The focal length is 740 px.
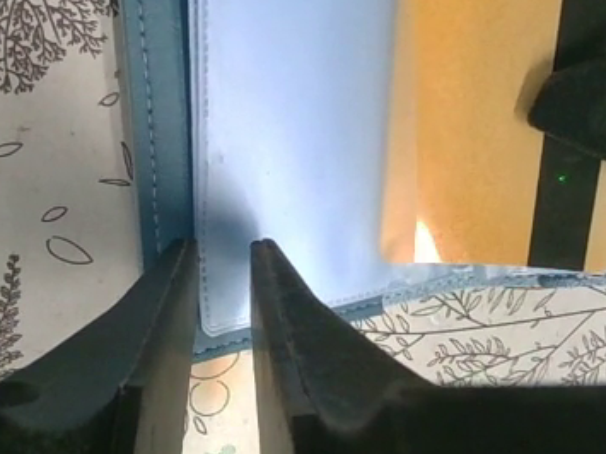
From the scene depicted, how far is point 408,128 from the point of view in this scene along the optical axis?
0.164 metres

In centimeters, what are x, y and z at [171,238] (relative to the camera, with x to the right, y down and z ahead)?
(-2.7, 0.2, 14.6)

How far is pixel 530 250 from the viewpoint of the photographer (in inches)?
6.81

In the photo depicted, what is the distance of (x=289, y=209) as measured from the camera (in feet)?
0.509

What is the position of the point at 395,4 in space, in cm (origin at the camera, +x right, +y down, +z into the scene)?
(1.9, -4.8, 15.6)

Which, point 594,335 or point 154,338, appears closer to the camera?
point 154,338

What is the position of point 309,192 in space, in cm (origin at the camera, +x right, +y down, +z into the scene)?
(0.1, -0.8, 15.7)

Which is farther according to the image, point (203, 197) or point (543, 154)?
point (543, 154)

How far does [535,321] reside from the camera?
0.212m

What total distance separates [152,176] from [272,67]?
32 mm

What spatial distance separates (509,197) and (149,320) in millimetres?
99

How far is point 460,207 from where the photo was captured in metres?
0.169

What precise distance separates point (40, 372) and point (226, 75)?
77mm

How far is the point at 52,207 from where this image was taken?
13.6cm

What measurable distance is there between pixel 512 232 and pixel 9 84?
0.113 metres

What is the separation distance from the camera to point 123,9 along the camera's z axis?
0.431 feet

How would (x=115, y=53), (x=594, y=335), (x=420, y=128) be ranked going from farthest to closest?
(x=594, y=335) > (x=420, y=128) > (x=115, y=53)

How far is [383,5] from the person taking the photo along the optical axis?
155mm

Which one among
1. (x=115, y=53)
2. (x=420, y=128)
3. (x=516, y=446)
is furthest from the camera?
(x=420, y=128)

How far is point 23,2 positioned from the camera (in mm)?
124

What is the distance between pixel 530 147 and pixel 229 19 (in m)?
0.074

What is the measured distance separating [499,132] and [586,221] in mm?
29

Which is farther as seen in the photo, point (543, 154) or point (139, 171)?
point (543, 154)
